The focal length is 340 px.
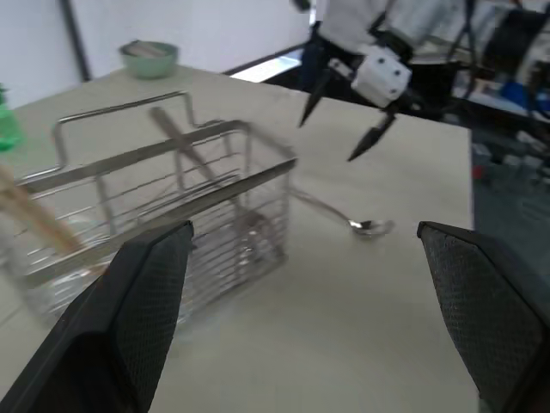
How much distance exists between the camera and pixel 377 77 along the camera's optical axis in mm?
372

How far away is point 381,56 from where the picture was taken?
377 mm

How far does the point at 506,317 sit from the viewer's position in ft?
0.211

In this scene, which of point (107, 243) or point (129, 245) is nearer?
point (129, 245)

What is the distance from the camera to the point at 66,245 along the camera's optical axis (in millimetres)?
240

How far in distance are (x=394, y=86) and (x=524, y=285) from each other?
1.163ft

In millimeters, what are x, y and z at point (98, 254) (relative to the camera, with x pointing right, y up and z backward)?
(-105, -27, -203)

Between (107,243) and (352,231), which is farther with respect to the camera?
(352,231)

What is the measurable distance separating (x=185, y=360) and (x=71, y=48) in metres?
0.966

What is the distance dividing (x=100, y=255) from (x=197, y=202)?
0.067 m

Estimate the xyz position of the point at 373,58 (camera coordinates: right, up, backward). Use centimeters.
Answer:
(11.0, 16.7, -37.4)

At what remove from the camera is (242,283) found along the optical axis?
1.098 ft

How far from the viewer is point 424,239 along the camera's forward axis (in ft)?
0.329

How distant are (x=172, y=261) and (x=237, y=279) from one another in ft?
0.843

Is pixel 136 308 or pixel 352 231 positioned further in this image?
pixel 352 231

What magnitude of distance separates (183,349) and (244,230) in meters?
0.124

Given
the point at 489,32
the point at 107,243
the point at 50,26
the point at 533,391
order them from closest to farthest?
the point at 533,391
the point at 107,243
the point at 489,32
the point at 50,26

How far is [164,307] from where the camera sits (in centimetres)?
7.7

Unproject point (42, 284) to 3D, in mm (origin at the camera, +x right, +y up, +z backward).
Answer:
(-127, -41, -186)

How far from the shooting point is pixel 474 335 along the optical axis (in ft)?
0.245

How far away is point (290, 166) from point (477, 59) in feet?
0.817

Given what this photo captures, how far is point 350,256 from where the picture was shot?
37.6 cm

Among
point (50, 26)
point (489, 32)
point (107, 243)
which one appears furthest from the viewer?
point (50, 26)
